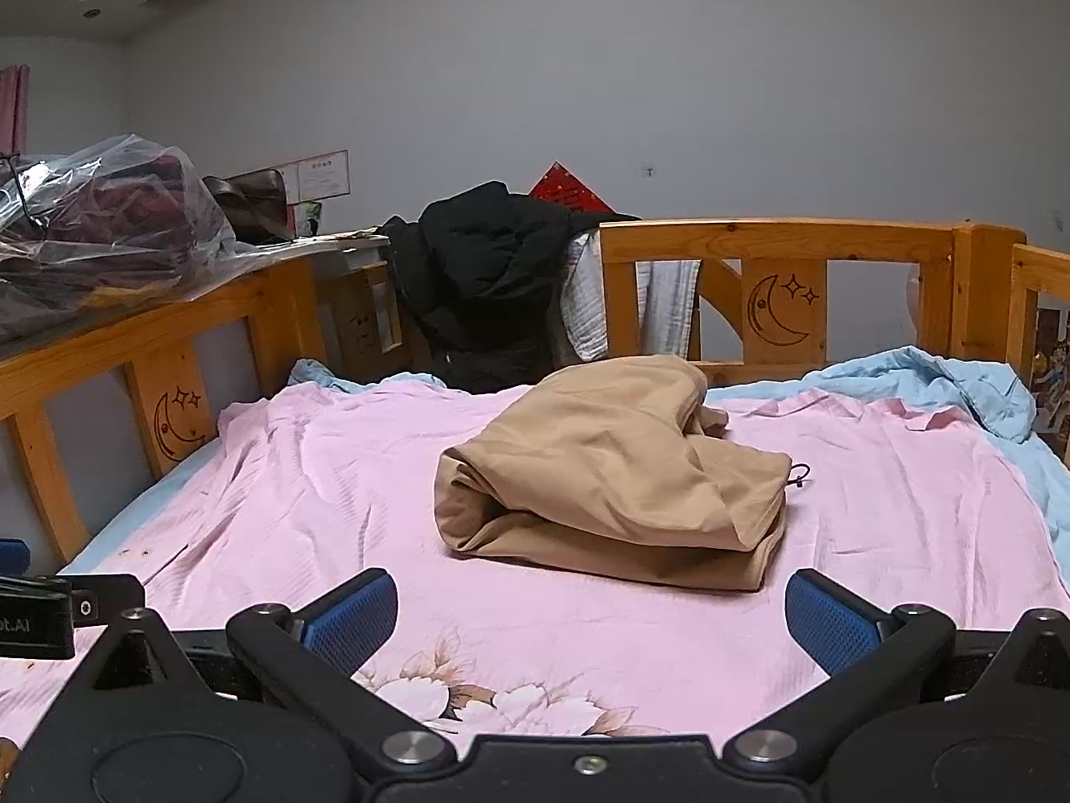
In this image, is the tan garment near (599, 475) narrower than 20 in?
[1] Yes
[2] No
1

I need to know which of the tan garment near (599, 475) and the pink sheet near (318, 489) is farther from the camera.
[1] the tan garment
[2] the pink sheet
2

